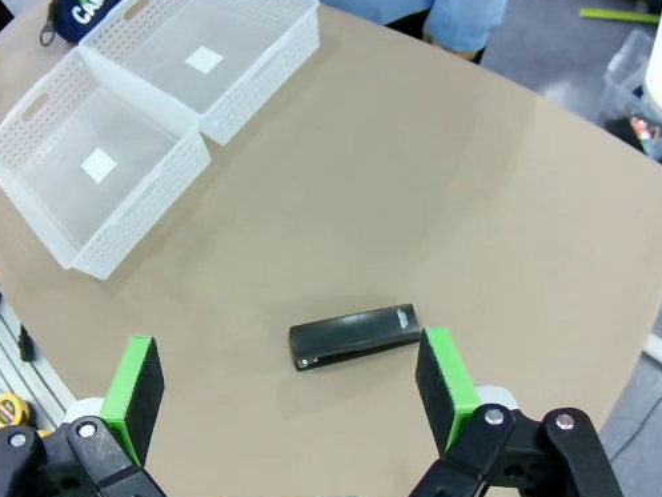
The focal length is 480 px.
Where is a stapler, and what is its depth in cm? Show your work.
Pixel: (354, 337)
Endpoints: (291, 350), (417, 319)
Apparent size = sqrt((417 - 291)^2 + (350 - 319)^2) = 130 px
Real size: about 11.4 cm
Depth = focal length * real size / apparent size = 480 * 11.4 / 130 = 42.1 cm
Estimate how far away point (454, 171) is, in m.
0.493
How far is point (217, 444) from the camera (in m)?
0.423
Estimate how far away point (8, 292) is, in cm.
56.2
